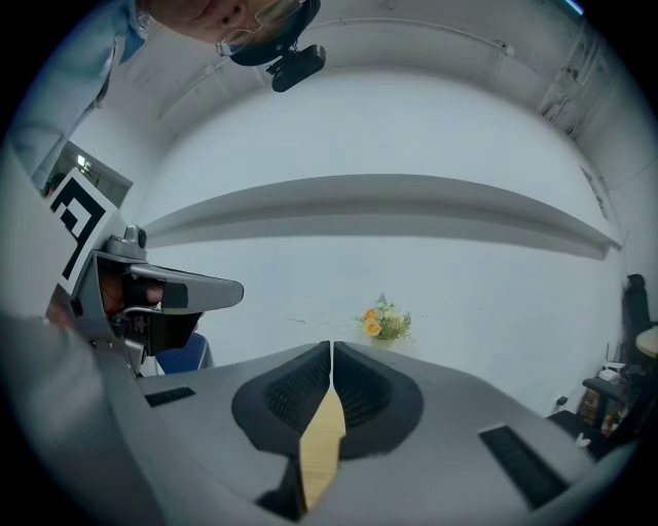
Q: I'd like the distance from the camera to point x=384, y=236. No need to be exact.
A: Approximately 57 centimeters.
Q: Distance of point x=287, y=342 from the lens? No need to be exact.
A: Approximately 55 centimeters.
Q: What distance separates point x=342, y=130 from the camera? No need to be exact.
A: Approximately 53 centimeters.
